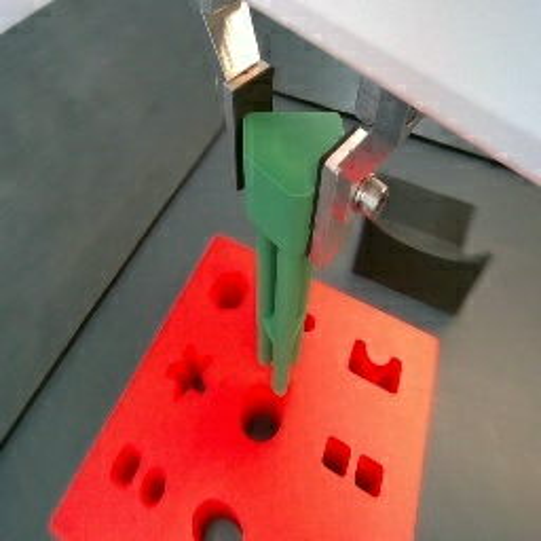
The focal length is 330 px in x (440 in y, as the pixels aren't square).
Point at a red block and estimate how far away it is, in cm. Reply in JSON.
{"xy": [341, 457], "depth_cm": 26.1}
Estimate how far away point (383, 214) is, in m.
0.421
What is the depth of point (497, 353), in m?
0.338
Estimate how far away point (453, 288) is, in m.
0.338
